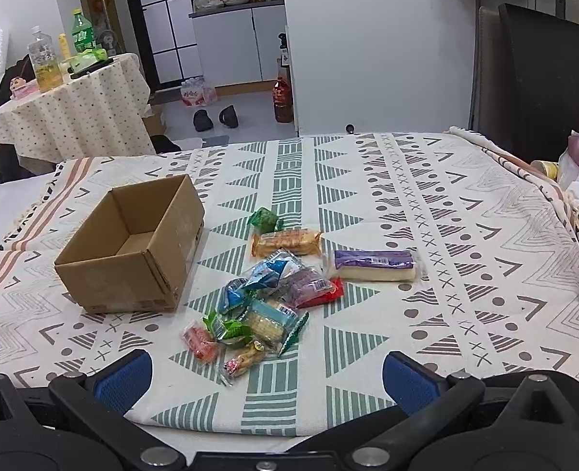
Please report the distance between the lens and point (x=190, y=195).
0.525m
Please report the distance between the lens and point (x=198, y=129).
2.229m
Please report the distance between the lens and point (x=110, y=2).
2.608m
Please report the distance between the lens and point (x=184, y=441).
0.311m
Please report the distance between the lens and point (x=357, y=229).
0.552m
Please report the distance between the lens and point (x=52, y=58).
0.834m
